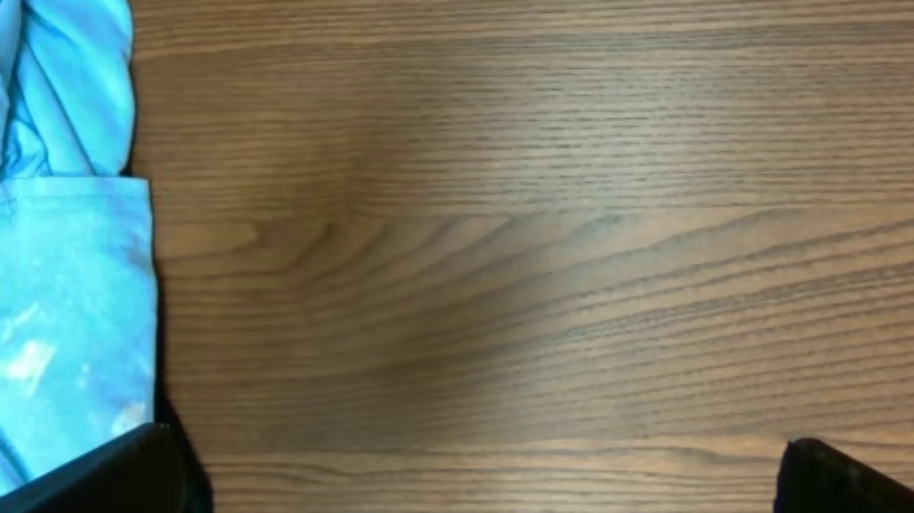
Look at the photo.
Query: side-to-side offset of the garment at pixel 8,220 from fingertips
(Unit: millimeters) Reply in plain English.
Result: Measured sideways from the fingers, the position of the garment at pixel 8,220 is 223 millimeters left.
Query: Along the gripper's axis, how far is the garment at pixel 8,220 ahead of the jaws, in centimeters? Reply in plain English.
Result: Looking down the gripper's axis, the fingertips are behind the garment at pixel 8,220 by 19.3 centimeters.
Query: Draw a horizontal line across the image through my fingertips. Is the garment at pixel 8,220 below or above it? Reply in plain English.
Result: The garment at pixel 8,220 appears above the fingertips in the image.
